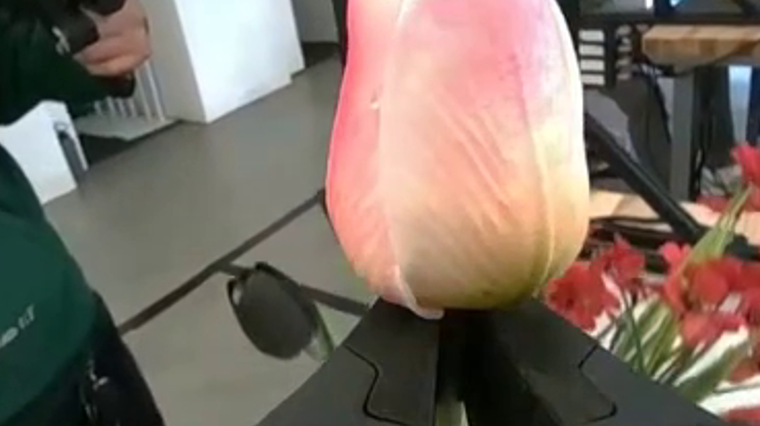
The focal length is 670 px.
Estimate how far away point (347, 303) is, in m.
2.307
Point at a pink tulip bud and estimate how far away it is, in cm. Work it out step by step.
Position in the image: (458, 116)
Edge pixels: (336, 115), (583, 100)
Span in pixels = √((583 - 336)² + (115 - 100)²) = 247 px
Actual span ≈ 3.1 cm
Depth = focal length × actual span / span in pixels = 670 × 3.1 / 247 = 8.4 cm
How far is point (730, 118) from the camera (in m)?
1.888
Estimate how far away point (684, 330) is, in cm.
28.0
